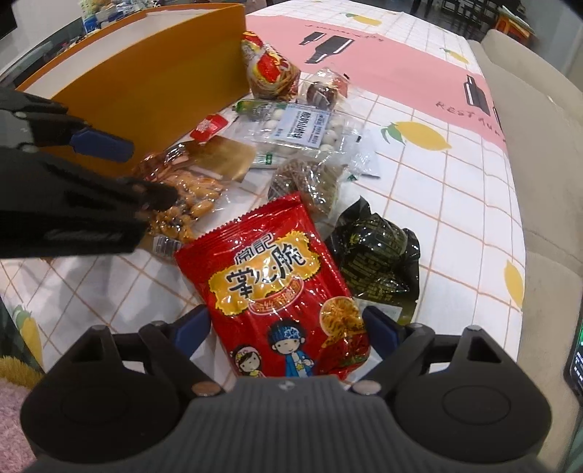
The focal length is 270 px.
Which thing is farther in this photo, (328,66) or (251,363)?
(328,66)

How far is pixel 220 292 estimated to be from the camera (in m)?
0.13

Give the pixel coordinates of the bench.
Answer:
(551, 176)

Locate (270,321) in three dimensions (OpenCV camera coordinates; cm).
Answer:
(-0.8, 3.5, 12.3)

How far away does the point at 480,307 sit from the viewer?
0.560 ft

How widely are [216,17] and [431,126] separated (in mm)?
277

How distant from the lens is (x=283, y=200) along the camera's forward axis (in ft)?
0.48

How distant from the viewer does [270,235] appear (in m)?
0.14

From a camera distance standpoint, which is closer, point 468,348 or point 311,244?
point 468,348

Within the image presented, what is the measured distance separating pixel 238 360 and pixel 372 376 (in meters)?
0.08

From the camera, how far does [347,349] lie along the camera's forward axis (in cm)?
11.8

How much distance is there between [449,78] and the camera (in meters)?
0.41

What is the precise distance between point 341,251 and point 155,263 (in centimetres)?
13.1

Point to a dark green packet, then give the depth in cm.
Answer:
(375, 254), 16.1 cm

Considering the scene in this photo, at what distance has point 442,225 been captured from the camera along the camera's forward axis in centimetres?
20.9

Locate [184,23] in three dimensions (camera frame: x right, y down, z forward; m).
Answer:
(-0.087, -0.187, 0.160)

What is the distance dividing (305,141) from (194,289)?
0.14m

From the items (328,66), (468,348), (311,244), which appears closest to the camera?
(468,348)

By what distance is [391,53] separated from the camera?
0.44 metres

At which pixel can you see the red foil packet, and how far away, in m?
(287, 302), 0.127 m
